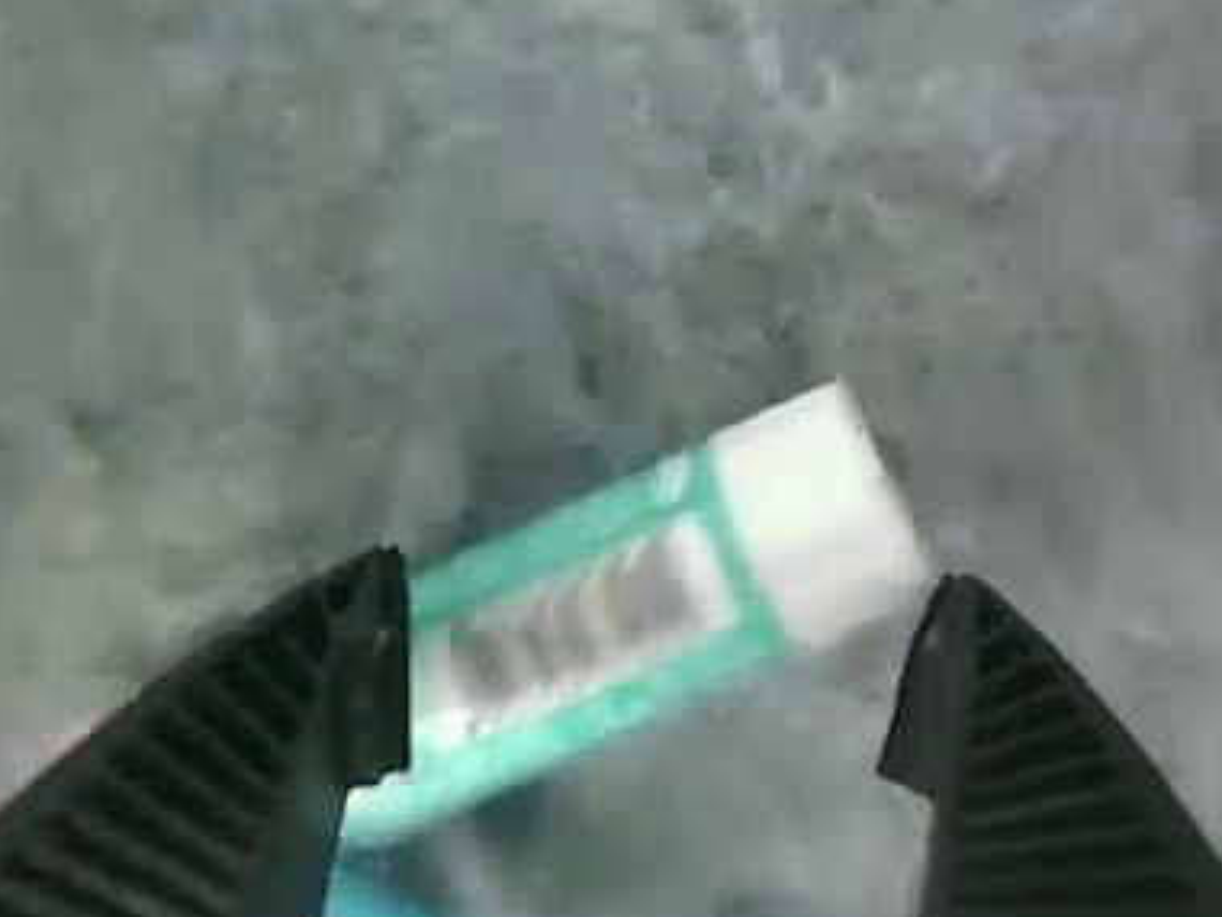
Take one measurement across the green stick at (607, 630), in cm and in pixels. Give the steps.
Actual size ≈ 2.0 cm
Edge pixels: (554, 512), (647, 720)
Size in the image = √((647 − 554)² + (720 − 512)²) = 228 px
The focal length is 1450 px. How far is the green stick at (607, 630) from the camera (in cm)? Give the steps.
Distance from the camera = focal length × actual size ÷ size in the image = 1450 × 2.0 ÷ 228 = 12.7 cm
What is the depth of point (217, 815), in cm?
9.6
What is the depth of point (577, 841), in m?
0.143
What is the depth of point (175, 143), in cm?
14.1
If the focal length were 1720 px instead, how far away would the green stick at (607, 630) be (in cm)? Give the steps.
Distance from the camera = focal length × actual size ÷ size in the image = 1720 × 2.0 ÷ 228 = 15.1 cm
